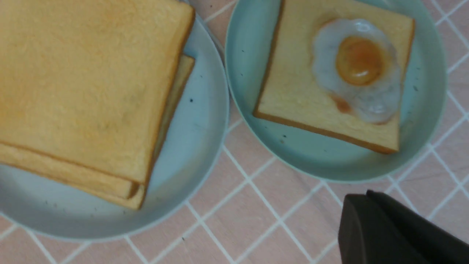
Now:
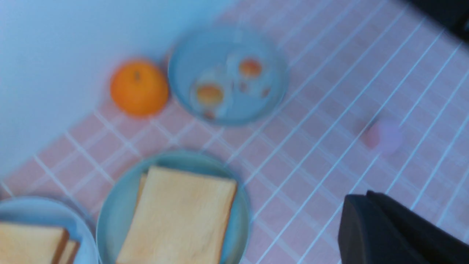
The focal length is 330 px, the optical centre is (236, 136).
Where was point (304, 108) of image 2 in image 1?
out of view
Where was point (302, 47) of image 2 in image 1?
out of view
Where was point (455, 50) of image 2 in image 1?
out of view
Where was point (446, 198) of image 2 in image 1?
out of view
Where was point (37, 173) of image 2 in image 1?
out of view
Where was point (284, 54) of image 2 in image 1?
out of view
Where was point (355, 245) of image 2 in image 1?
on the gripper
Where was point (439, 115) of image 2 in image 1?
out of view
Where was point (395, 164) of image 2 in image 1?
out of view
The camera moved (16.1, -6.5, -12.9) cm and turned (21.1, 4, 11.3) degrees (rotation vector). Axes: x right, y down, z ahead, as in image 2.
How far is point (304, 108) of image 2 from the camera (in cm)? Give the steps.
In image 1: out of view, so can't triangulate
Estimated depth ≈ 57.0 cm
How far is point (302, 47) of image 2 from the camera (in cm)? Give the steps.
In image 1: out of view, so can't triangulate
Estimated depth ≈ 63.8 cm
